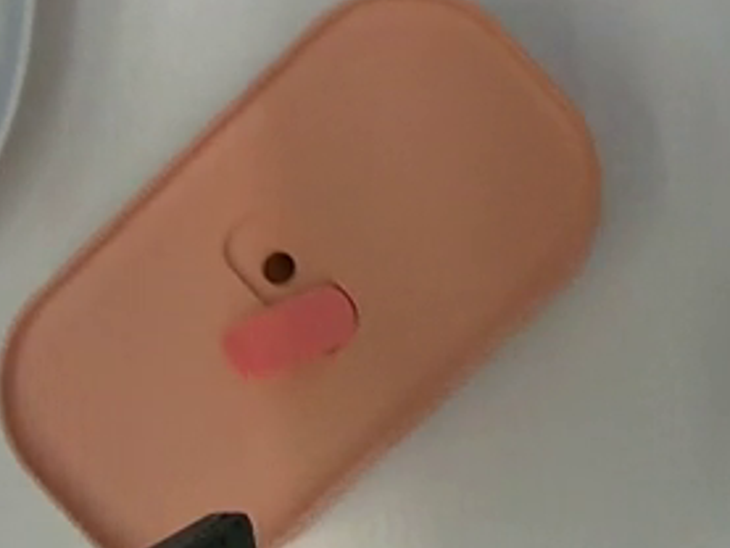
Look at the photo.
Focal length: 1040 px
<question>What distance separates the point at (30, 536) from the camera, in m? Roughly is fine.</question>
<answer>~0.36 m.</answer>
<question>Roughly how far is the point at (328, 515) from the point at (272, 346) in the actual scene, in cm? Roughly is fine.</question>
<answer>~7 cm.</answer>
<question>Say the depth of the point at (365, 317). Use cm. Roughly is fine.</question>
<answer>~30 cm.</answer>
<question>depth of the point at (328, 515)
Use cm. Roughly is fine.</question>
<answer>~34 cm.</answer>
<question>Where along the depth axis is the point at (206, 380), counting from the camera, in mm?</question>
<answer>~308 mm.</answer>
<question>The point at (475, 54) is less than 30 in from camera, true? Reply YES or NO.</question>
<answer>YES.</answer>
